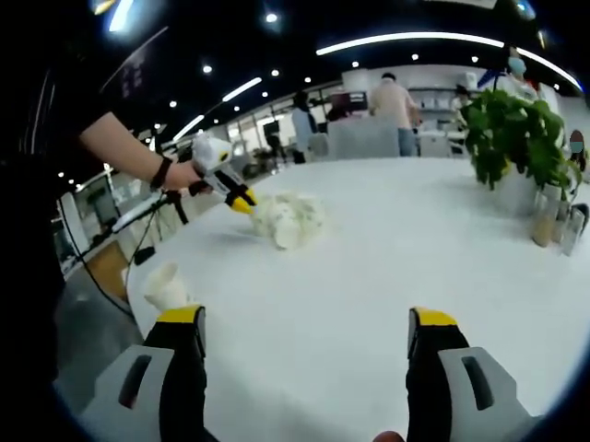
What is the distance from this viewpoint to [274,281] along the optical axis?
30.5 cm

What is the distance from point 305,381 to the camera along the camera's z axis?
0.15 m

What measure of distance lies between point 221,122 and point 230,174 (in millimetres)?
5778

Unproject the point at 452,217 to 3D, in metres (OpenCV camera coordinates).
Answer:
(0.318, -0.013, 0.336)

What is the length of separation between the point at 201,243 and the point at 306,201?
1.107 ft

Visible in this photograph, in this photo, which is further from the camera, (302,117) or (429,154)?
(302,117)

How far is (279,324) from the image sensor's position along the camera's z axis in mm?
225

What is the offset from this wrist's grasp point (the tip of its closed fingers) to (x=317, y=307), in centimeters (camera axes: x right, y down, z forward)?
(0.5, 5.3, 11.2)

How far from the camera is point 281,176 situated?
1078 millimetres

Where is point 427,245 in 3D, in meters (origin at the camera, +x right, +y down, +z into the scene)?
(0.211, 0.037, 0.289)

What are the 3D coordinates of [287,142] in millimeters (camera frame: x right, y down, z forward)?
(-473, -2208, 4954)

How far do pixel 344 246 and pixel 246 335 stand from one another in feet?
0.73

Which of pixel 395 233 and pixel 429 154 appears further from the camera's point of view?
pixel 429 154

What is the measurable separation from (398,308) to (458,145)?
2.42 metres

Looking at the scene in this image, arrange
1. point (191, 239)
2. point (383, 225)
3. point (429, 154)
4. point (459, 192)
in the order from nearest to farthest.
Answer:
point (383, 225)
point (459, 192)
point (191, 239)
point (429, 154)

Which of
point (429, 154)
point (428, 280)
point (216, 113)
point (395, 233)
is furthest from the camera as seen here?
point (216, 113)

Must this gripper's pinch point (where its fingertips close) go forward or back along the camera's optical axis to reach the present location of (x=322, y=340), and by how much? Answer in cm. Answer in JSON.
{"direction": "forward", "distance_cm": 6.5}

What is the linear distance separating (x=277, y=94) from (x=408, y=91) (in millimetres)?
3550

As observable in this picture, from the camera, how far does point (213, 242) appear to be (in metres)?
0.49

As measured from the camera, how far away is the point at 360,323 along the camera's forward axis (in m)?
0.20

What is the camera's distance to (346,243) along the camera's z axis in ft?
1.17

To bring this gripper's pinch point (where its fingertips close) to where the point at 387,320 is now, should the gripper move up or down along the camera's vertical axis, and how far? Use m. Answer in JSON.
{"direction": "down", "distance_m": 0.057}

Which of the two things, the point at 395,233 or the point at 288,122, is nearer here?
the point at 395,233

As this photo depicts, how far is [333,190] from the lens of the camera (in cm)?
65.3

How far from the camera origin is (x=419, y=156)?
225.3 centimetres

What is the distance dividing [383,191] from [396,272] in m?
0.35

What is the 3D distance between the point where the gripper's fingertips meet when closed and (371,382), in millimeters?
108
